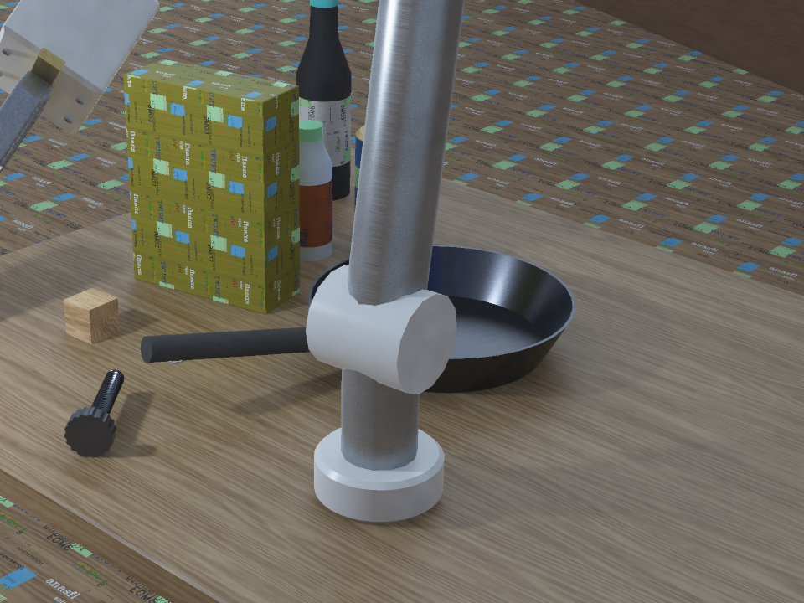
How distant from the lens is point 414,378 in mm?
1085

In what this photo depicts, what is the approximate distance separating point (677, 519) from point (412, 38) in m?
0.409

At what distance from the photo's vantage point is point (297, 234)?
4.775ft

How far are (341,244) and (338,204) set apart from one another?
11.1 centimetres

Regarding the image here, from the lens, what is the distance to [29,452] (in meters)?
1.204

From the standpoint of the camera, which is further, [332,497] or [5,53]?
[332,497]

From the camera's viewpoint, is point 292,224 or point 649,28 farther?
point 649,28

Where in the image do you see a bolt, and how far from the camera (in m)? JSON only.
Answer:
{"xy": [95, 420], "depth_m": 1.185}

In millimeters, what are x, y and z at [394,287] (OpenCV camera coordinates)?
(-5, -10, 1068)

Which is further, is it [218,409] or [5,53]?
[218,409]

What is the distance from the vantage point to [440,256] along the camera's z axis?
1480 millimetres

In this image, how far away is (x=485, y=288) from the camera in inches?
57.83

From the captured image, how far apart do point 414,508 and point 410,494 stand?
1.4 centimetres

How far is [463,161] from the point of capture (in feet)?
14.275

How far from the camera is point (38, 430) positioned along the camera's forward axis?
1234 millimetres

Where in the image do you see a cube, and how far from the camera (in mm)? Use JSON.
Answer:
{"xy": [91, 316], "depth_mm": 1365}

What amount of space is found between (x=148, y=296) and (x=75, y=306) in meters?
0.109

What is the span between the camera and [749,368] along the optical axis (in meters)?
1.362

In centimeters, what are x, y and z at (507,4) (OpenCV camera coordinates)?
(41.3, -115.7, 597.8)
